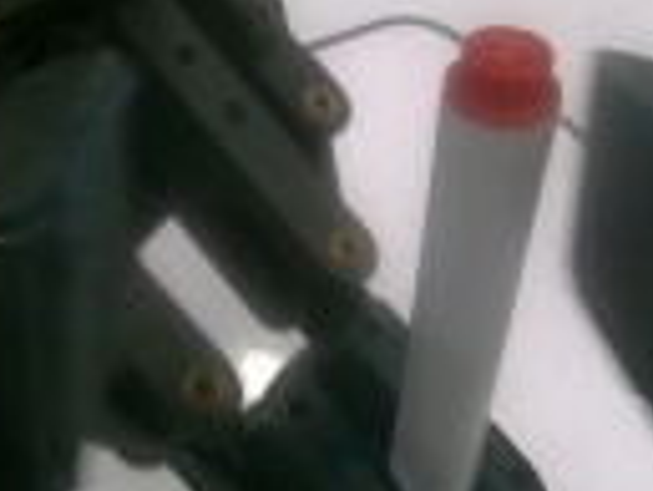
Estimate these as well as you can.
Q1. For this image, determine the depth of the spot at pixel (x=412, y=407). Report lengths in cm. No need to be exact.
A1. Approximately 13 centimetres.

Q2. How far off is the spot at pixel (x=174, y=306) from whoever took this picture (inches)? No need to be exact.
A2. Its depth is about 5 inches.

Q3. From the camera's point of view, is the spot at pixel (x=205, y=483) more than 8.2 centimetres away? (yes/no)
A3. yes

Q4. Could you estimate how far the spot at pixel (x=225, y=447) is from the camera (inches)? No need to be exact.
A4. 5 inches from the camera.

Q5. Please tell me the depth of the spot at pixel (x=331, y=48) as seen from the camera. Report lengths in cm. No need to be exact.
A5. About 34 centimetres from the camera.

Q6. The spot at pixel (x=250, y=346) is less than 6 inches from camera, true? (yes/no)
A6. no

